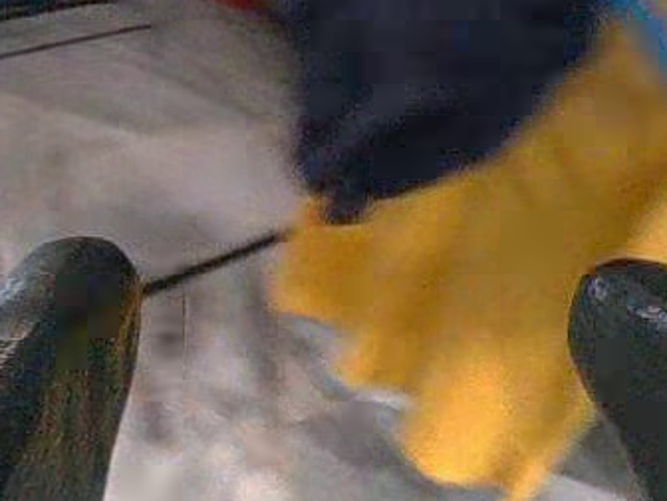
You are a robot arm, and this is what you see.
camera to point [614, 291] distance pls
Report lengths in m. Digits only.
0.093
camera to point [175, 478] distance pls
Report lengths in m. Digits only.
0.899
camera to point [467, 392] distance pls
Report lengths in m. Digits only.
0.774
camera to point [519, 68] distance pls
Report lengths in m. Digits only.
0.452
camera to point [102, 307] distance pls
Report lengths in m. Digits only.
0.085
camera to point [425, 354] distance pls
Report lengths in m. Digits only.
0.816
